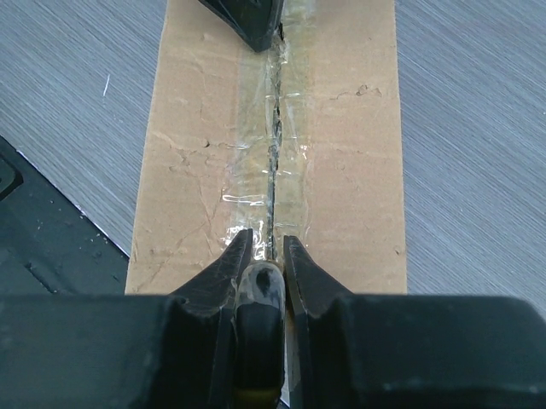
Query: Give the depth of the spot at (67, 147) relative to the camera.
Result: 0.307 m.
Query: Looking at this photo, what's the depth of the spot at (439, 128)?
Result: 0.332 m.
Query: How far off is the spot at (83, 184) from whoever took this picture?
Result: 0.301 m.
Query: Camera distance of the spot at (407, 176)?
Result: 0.318 m.
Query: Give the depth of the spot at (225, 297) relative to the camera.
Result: 0.079 m.
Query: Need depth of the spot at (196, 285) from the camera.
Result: 0.087 m.
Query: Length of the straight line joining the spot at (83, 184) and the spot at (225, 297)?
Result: 0.277 m.
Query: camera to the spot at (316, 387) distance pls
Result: 0.057 m.
